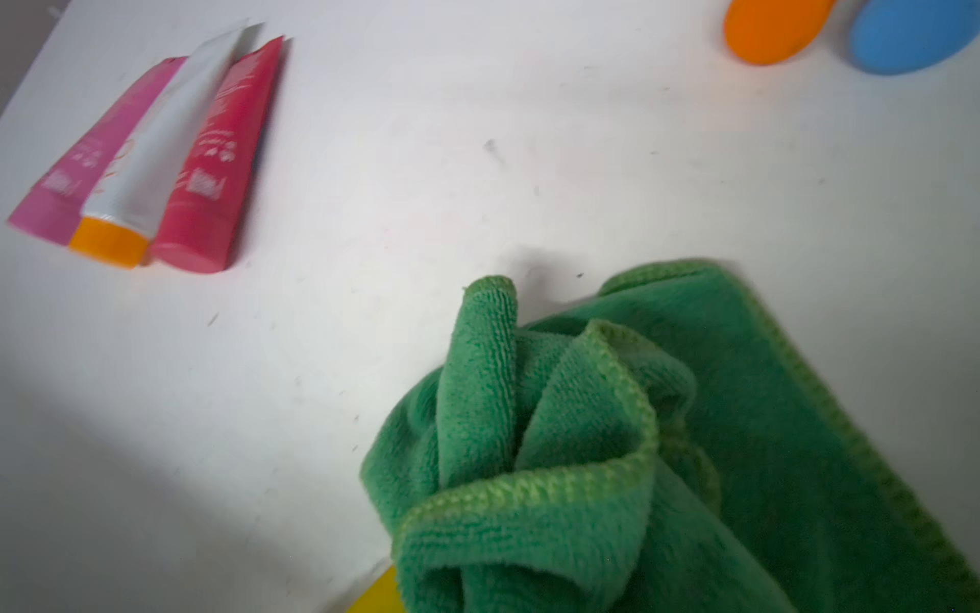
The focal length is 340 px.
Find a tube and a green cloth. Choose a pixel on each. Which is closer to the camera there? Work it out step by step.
Tube: pixel (199, 224), depth ≈ 15.4 cm
Green cloth: pixel (712, 488), depth ≈ 7.8 cm
Comparison: 7.8 < 15.4
Answer: green cloth
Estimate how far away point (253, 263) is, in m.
0.159
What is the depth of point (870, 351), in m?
0.089
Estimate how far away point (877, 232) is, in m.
0.091
